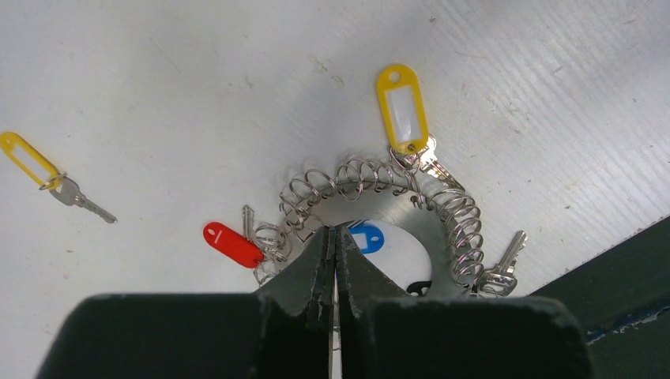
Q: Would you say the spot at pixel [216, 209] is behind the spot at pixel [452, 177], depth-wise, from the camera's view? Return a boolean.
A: true
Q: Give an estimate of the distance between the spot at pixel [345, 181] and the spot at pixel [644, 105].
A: They're about 158 millimeters apart.
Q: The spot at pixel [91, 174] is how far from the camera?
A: Roughly 246 millimeters.
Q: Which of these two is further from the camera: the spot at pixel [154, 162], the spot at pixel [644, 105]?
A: The spot at pixel [154, 162] lies farther out.
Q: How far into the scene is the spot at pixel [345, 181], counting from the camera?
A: It's roughly 213 millimeters from the lens.
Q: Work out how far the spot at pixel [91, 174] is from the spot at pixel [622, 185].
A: Roughly 341 millimeters in a straight line.
